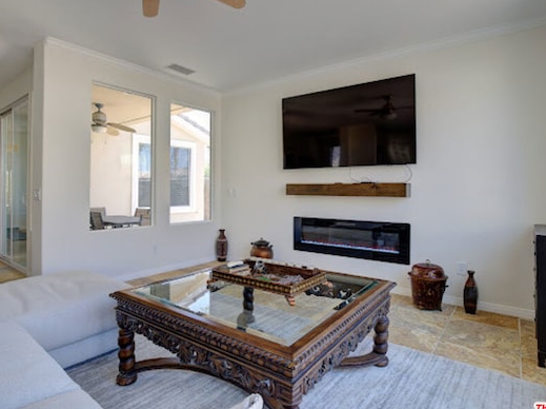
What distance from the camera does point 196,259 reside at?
488 centimetres

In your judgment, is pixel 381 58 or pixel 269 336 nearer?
pixel 269 336

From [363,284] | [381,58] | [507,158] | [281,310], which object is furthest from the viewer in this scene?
[381,58]

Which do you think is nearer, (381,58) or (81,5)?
(81,5)

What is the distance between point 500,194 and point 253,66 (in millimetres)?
2932

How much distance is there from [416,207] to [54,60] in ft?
13.1

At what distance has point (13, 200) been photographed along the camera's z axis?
4475 mm

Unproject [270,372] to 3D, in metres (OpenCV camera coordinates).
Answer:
(-0.01, 0.63, 1.31)

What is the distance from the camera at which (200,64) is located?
3.95 meters

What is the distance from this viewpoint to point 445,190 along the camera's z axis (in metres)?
3.52

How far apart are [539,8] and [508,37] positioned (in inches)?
12.4

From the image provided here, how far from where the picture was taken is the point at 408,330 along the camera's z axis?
2.85 meters

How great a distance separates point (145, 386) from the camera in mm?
1897

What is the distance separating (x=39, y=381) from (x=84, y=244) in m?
2.70

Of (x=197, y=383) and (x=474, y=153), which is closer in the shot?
(x=197, y=383)

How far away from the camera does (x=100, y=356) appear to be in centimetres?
217

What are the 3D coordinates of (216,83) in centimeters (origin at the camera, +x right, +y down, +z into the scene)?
(-81, -170, 467)

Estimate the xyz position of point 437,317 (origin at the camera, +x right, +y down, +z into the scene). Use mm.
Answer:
(1439, 994, 3150)

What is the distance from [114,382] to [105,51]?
10.5ft

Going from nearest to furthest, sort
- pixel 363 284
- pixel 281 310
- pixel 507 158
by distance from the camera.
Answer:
pixel 281 310
pixel 363 284
pixel 507 158

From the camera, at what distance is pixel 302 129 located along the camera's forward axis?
14.1 ft

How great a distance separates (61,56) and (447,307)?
4.57m

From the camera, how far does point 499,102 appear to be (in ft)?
10.6
